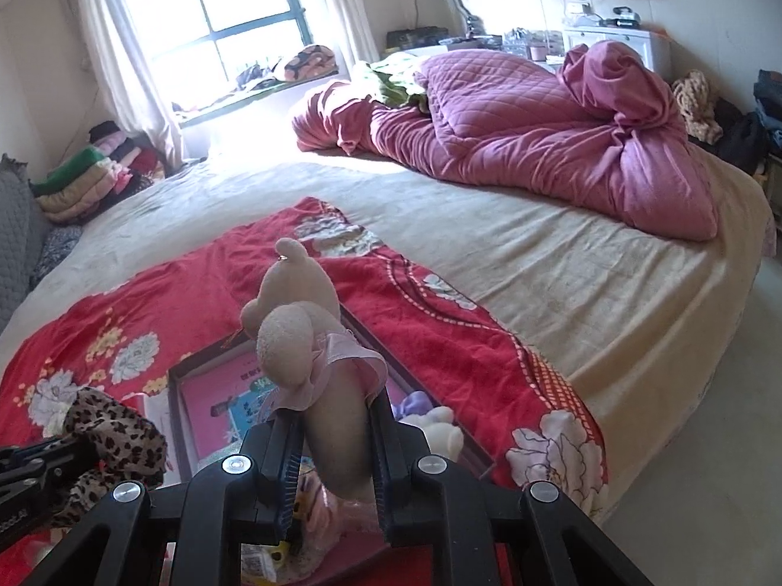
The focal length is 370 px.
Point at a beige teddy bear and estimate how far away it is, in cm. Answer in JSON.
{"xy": [327, 376], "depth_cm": 9.6}
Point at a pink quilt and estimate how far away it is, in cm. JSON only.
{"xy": [594, 136], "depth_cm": 50.8}
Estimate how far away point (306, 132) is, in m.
1.096
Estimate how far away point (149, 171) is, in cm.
209.8
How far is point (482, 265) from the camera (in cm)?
44.9
